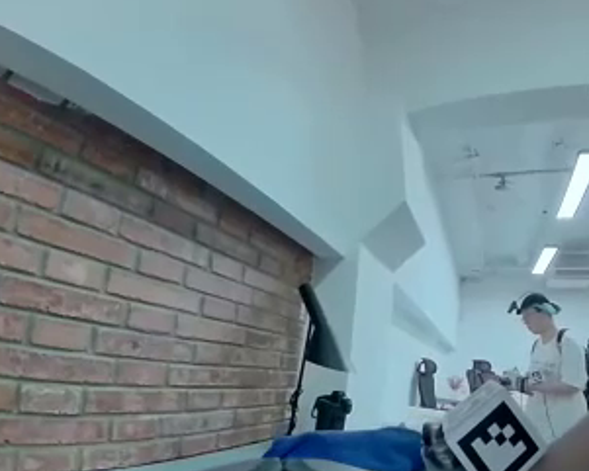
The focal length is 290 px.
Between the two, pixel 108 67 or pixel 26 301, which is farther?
pixel 108 67

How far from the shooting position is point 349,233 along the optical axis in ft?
3.657

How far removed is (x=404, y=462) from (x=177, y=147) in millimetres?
640

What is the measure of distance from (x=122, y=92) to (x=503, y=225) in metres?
4.552

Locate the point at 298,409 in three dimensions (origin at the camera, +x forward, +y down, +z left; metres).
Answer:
(0.771, 0.512, -0.016)

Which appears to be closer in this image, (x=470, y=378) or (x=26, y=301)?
(x=26, y=301)

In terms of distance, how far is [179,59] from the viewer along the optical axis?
1.872 feet

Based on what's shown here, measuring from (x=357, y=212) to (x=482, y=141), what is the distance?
2260 millimetres

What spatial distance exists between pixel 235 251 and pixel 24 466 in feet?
2.248

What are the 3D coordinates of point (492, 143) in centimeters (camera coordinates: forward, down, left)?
(259.4, -94.7, -185.2)

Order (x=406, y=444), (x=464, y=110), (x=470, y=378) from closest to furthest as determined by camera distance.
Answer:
(x=406, y=444) → (x=464, y=110) → (x=470, y=378)

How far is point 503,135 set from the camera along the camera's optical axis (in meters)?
2.477

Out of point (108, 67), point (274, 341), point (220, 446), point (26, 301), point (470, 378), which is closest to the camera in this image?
point (26, 301)

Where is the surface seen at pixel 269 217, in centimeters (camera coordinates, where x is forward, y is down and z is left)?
(84.4, -5.1, 7.1)

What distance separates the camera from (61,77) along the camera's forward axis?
1.330 ft

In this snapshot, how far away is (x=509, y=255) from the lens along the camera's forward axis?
439.0cm

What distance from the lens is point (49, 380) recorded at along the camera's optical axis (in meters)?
0.373

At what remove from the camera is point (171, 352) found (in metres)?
0.587

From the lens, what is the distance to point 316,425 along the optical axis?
2.138 feet

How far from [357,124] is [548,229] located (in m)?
3.975

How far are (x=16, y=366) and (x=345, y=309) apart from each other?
3.060ft

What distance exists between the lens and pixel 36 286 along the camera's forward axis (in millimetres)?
396

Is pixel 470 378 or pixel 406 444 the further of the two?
pixel 470 378
